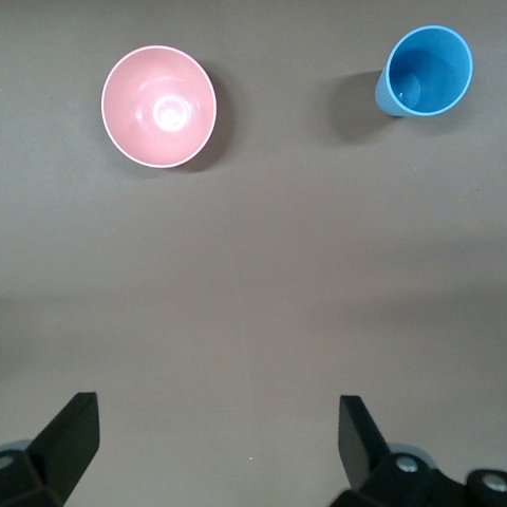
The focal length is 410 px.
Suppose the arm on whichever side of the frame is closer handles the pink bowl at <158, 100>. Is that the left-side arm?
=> Yes
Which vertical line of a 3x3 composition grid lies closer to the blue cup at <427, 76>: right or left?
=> Right
